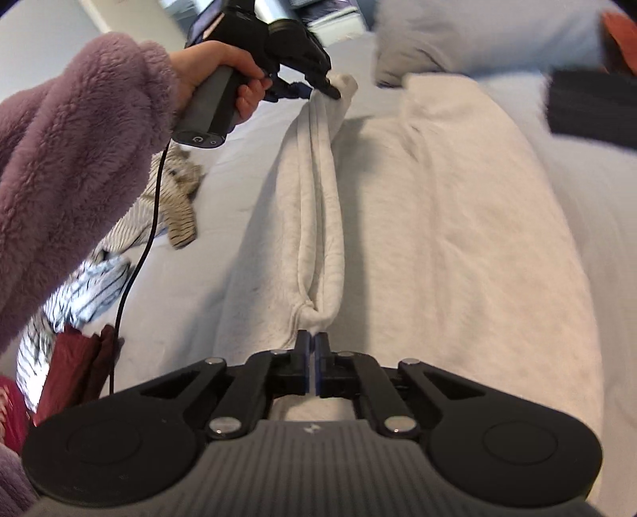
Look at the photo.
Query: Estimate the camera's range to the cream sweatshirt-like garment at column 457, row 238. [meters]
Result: Depth: 0.190 m.
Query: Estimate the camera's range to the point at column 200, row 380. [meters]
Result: Depth: 0.076 m.
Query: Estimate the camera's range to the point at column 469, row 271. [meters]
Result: Depth: 0.177 m.
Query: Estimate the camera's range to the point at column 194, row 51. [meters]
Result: Depth: 0.171 m.
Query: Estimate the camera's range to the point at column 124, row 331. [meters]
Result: Depth: 0.358 m.
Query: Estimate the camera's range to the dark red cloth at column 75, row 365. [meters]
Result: Depth: 0.306 m.
